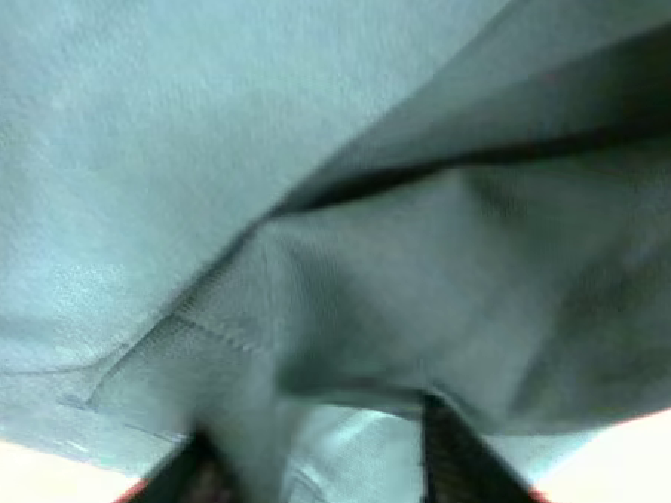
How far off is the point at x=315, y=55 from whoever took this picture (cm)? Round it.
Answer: 8
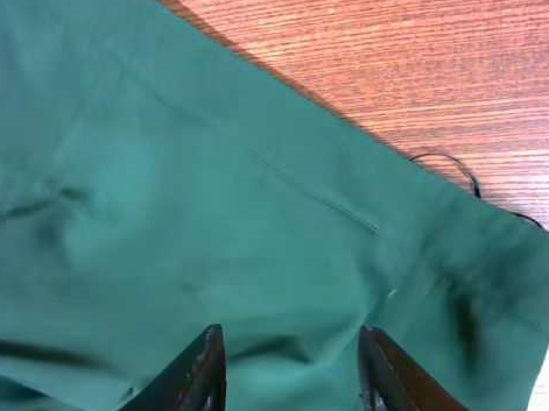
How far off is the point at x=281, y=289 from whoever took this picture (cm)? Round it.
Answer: 21
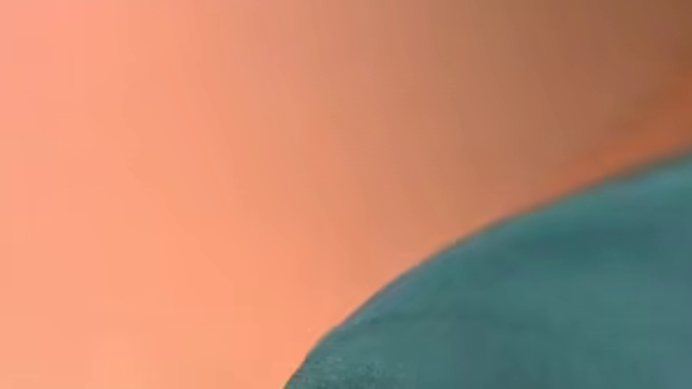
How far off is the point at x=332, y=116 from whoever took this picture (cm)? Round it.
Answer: 47
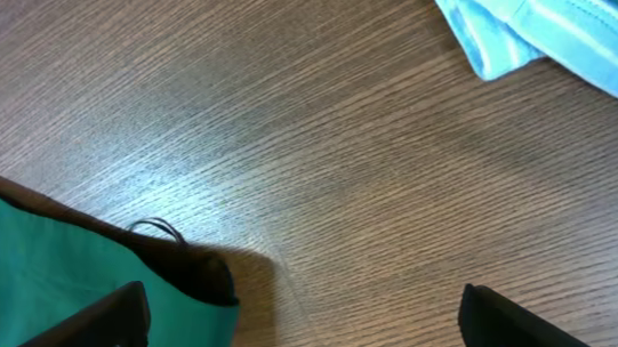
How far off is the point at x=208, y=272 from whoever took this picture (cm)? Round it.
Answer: 22
